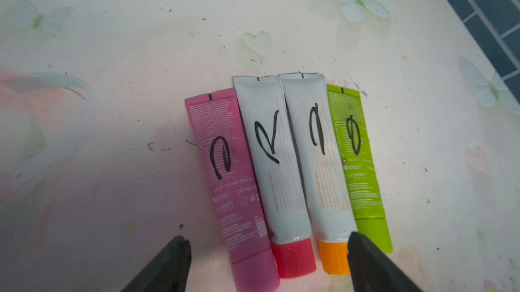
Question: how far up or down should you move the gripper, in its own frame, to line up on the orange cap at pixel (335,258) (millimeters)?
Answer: down by 59 millimeters

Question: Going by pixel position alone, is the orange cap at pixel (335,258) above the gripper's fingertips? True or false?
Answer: false

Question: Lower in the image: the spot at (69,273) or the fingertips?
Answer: the spot at (69,273)

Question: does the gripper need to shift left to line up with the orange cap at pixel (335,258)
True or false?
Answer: false

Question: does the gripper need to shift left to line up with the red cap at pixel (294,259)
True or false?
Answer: false

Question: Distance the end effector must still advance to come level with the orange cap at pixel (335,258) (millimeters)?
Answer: approx. 26 millimeters

